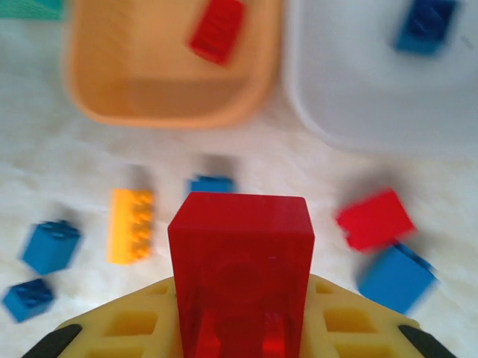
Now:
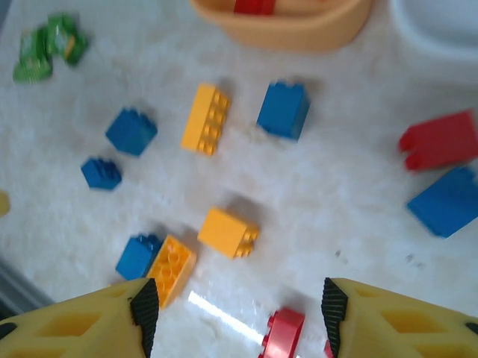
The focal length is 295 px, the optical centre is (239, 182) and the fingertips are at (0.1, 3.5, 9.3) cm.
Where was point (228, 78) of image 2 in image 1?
[146, 167]
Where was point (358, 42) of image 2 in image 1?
[268, 111]
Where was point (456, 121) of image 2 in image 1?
[385, 201]
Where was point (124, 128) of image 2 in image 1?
[40, 248]
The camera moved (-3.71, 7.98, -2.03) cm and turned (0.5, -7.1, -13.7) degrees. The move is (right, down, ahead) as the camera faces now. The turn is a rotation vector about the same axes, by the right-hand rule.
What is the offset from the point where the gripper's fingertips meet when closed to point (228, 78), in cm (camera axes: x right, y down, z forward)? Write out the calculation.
Same point in image 1: (146, 167)
Lens distortion: small
With the camera's turn undone = (146, 167) rotated by (-0.5, 7.1, 13.7) degrees = (190, 153)
Shift in y = 153 − 78 = 75 px
Pixels from centre = 153 − 182 = -29 px
Depth = (focal length × move down − pixels from centre × move ahead) ÷ shift = (295 × 7.98 − (-29) × (-2.03)) ÷ 75 = (2354.1 − 58.87) ÷ 75 = 2295.23 ÷ 75 = 30.6 cm
Right of the camera = (x − centre x) × depth ÷ focal length = (228 − 239) × 30.6 ÷ 295 = -1.1 cm
Down from the camera = (y − centre y) × depth ÷ focal length = (78 − 182) × 30.6 ÷ 295 = -10.8 cm
From the fingertips = (right, down, depth) − fingertips = (-1.1, -10.8, 30.6) − (0.1, 3.5, 9.3) = (-1.2, -14.3, 21.3) cm
Between the fingers? no
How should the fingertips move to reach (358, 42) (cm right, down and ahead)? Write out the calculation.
Same point in image 1: (268, 111)
Lens distortion: small
With the camera's turn undone = (268, 111) rotated by (-0.5, 7.1, 13.7) degrees = (321, 126)
Shift in y = 126 − 42 = 84 px
Pixels from centre = 126 − 182 = -56 px
Depth = (focal length × move down − pixels from centre × move ahead) ÷ shift = (295 × 7.98 − (-56) × (-2.03)) ÷ 84 = (2354.1 − 113.68) ÷ 84 = 2240.42 ÷ 84 = 26.7 cm
Right of the camera ≈ 10.9 cm
Down from the camera ≈ -12.9 cm
From the fingertips = (right, down, depth) − fingertips = (10.9, -12.9, 26.7) − (0.1, 3.5, 9.3) = (10.8, -16.4, 17.4) cm
Between the fingers? no
